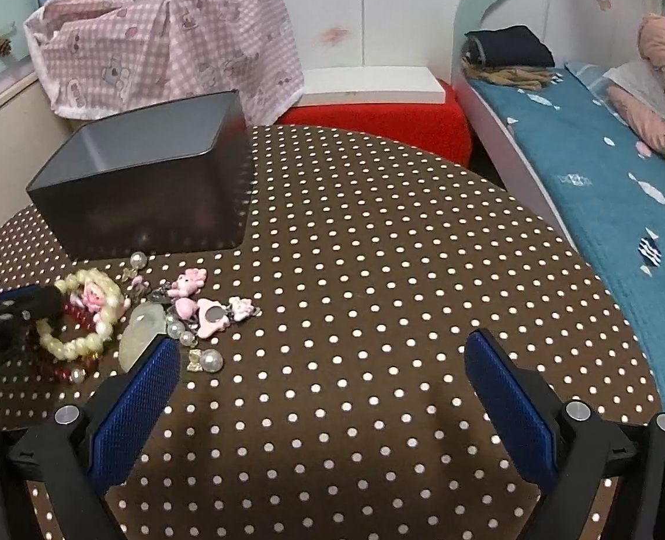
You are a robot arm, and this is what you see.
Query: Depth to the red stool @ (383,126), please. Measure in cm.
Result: 117.3 centimeters
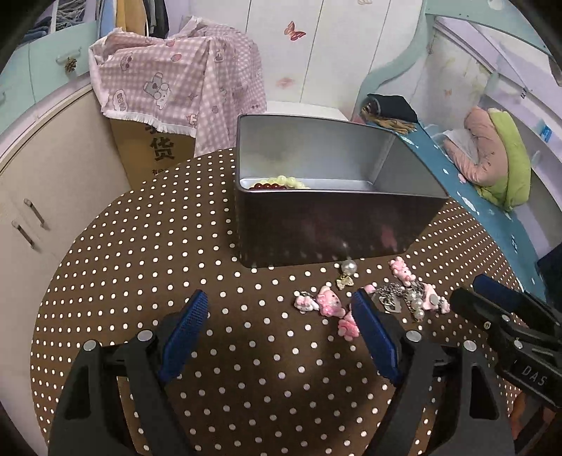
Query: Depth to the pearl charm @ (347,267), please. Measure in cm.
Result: 14.7 centimeters
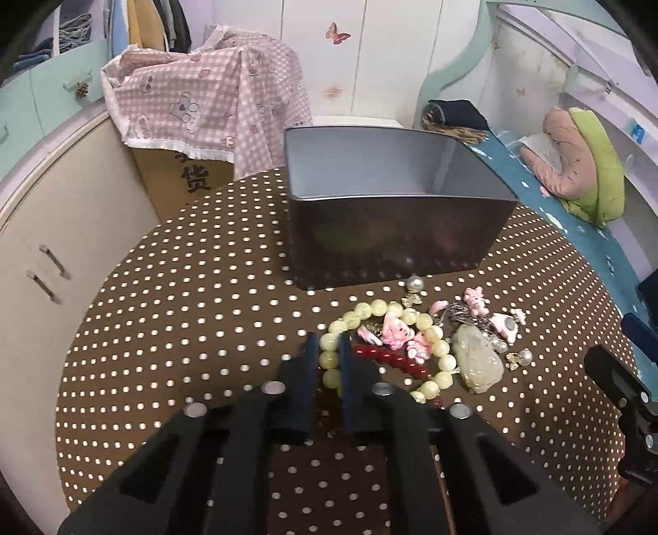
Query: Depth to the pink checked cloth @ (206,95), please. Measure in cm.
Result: 46.3 centimeters
